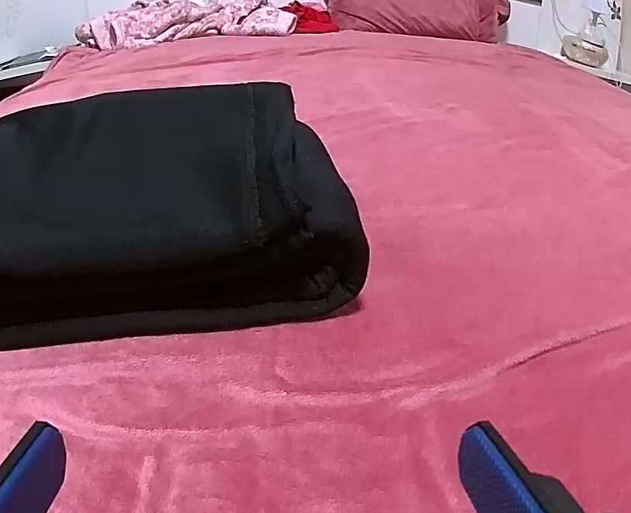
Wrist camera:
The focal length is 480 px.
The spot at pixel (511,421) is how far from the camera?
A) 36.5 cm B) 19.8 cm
B
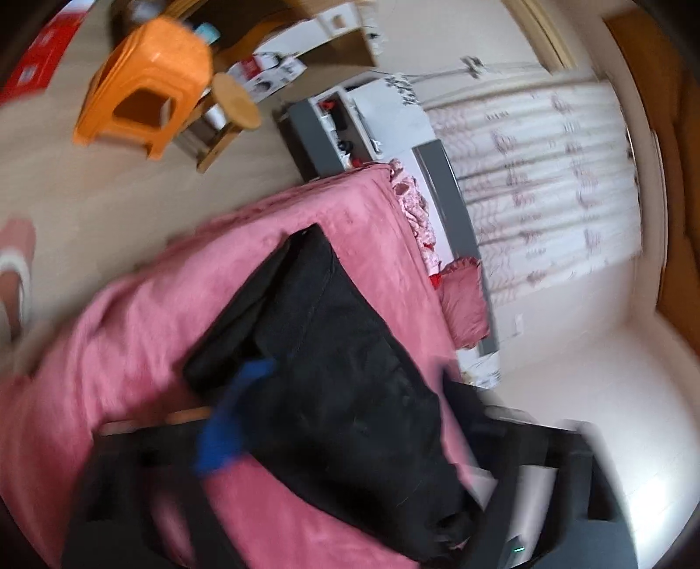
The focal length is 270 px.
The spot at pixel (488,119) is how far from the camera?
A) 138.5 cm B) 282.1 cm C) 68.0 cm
A
